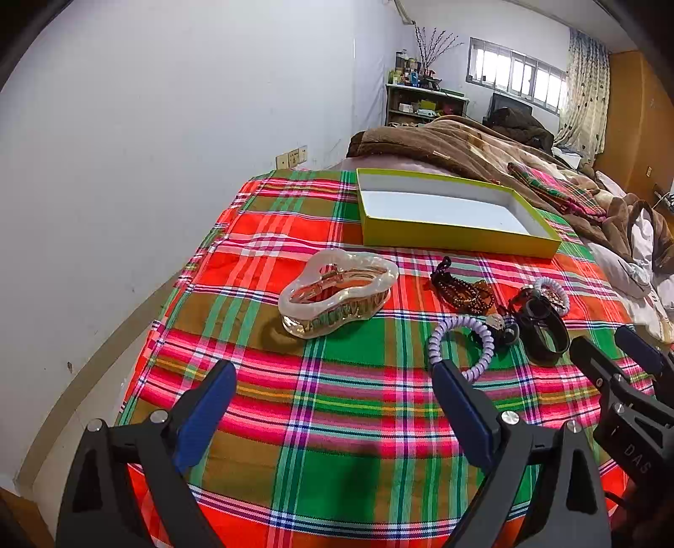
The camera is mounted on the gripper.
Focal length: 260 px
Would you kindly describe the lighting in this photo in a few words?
Bright and clear indoor lighting

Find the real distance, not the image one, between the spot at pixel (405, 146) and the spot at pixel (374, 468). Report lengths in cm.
About 58.9 cm.

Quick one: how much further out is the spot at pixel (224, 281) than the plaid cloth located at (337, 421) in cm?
About 8.0 cm.

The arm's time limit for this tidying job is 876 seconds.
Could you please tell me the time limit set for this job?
876 seconds

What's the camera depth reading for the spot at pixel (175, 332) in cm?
About 18.4 cm.

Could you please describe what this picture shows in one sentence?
A robot gripper's view of a table covered with a colourful plaid cloth, with a shallow yellow-green and white box, a translucent hair claw clip, and several bands and bracelets on it, and a bed and shelf in the background.

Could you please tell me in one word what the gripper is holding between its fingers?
Nothing

